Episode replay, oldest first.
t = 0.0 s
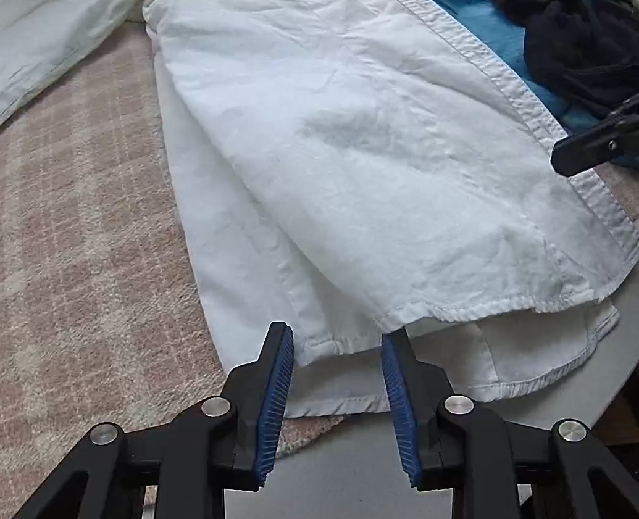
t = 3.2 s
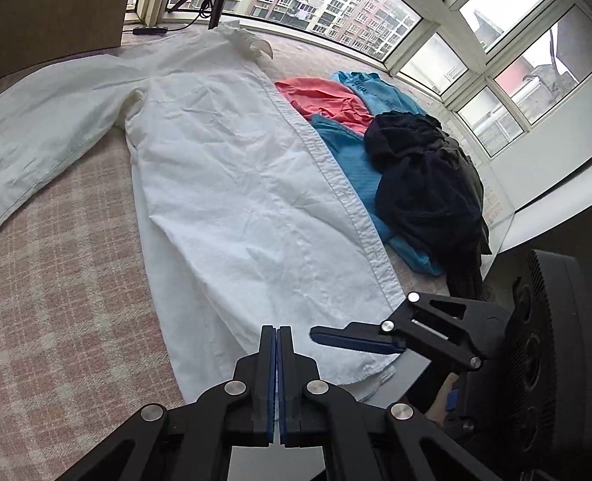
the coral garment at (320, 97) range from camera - 438 millimeters
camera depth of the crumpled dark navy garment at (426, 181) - 337 millimeters
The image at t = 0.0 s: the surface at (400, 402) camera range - 87 millimeters
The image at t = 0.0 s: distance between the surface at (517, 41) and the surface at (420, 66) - 114 millimeters
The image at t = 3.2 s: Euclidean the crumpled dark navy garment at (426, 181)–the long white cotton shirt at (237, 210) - 260 millimeters
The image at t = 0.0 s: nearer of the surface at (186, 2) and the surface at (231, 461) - the surface at (231, 461)
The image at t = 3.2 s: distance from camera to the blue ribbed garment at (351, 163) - 353 millimeters
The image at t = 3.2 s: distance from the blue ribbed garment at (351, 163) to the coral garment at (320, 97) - 177 millimeters
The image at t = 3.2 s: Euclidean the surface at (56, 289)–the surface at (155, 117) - 182 millimeters
